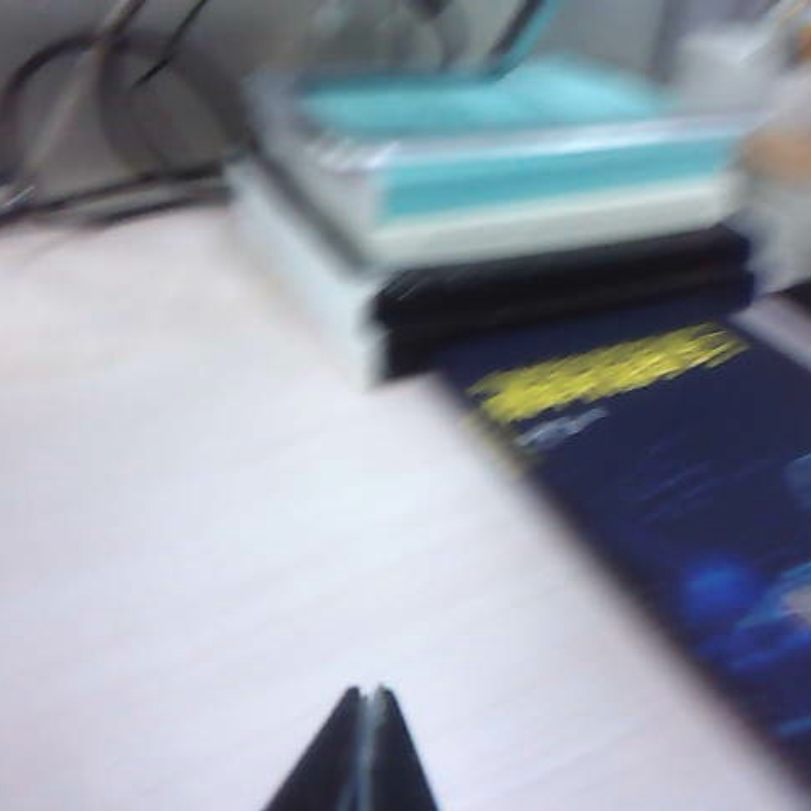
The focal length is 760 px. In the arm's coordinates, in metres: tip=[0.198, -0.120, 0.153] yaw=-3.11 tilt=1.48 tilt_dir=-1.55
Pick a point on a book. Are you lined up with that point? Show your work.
Book: at (769, 507)
Going straight down, the gripper lands: below the image
Error right in the image ~ 0.148 m
Error up in the image ~ 0.179 m
Image right, in the arm's axes = (cos(yaw), sin(yaw)) = (cos(-3.11), sin(-3.11)) = (-1.000, -0.032)
Image up, in the arm's axes = (-sin(yaw), cos(yaw)) = (0.032, -1.000)
Move = error right * image right + error up * image up = 0.148 * (-1.000, -0.032) + 0.179 * (0.032, -1.000) = (-0.142, -0.184) m
Target = tip + move = (0.198, -0.120) + (-0.142, -0.184) = (0.056, -0.304) m
Distance to move = sqrt((-0.142)**2 + (-0.184)**2) = 0.232 m
Lined up (within 0.02 m)? 0.232 >= 0.02, so no
